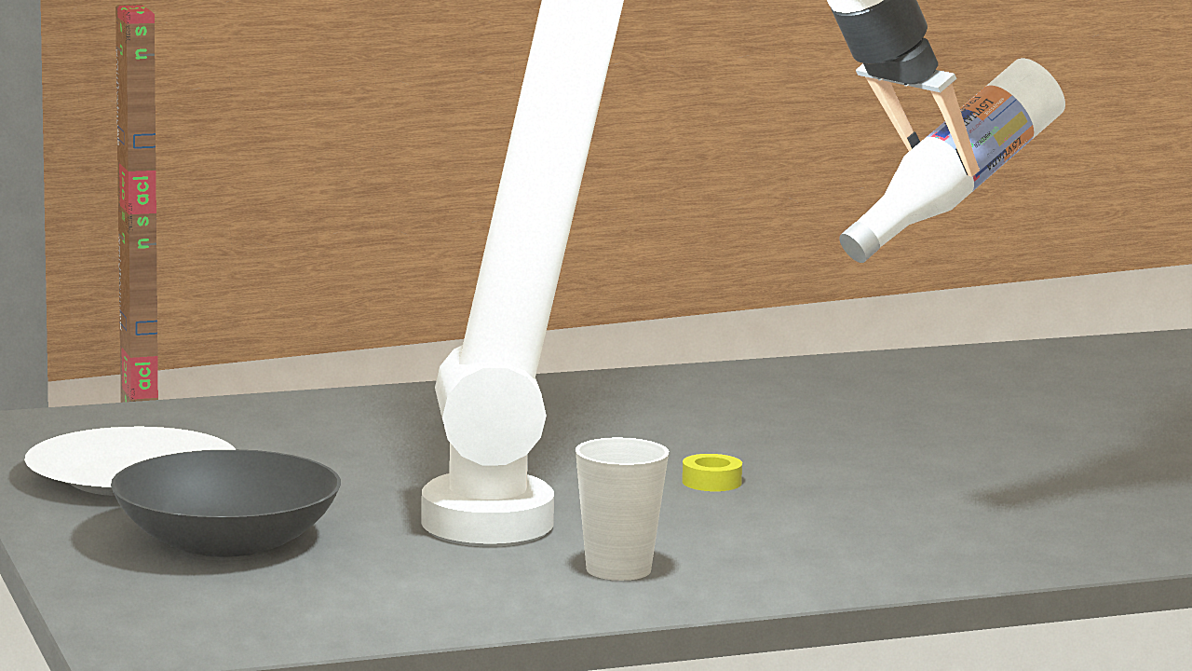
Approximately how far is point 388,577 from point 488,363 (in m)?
0.198

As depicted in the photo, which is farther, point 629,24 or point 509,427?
point 629,24

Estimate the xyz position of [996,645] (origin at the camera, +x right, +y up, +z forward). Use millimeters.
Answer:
(647, -500, 4959)

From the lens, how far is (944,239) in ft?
23.971

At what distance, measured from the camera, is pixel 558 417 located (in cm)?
295.0

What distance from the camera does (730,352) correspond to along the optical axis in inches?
264.29

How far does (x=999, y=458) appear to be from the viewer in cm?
285.5

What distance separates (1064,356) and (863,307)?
3930 millimetres

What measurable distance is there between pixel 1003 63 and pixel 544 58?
16.048ft

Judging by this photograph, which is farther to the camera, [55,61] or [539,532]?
[55,61]

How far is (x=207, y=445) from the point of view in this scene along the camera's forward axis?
277.2 cm

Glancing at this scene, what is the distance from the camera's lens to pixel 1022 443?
290.5 cm

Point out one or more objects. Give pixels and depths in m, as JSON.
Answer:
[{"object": "plate", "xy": [111, 453], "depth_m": 2.774}]

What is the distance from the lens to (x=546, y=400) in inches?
118.35

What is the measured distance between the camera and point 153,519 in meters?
2.479

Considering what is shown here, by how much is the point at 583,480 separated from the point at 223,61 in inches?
157.80

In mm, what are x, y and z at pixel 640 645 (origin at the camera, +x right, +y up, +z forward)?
(34, -240, 2381)

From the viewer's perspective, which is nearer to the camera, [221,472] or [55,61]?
[221,472]
